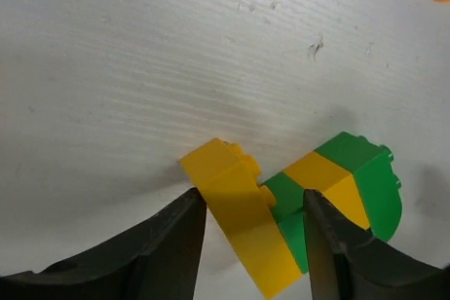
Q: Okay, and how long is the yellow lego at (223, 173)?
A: 68 mm
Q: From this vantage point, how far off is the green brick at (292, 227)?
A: 153 mm
